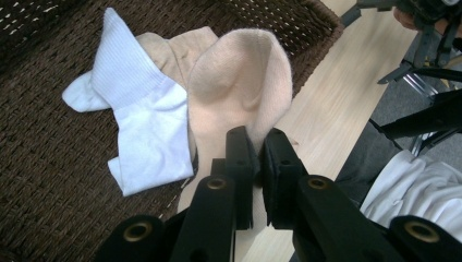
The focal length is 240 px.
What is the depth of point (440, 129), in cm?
51.3
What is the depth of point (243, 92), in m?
0.12
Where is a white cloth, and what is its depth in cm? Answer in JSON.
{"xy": [416, 189], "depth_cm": 41.3}
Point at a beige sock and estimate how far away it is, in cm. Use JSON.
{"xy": [240, 84], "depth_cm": 11.6}
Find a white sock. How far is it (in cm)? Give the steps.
Pixel: (145, 96)
Opposite edges: (123, 22), (161, 183)
Apparent size = √((161 - 123)² + (183 - 22)²) = 165 px
Physical size ≈ 18.1 cm
Distance from the camera = focal length · physical size / apparent size = 240 · 18.1 / 165 = 26.3 cm
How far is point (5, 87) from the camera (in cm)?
25.3
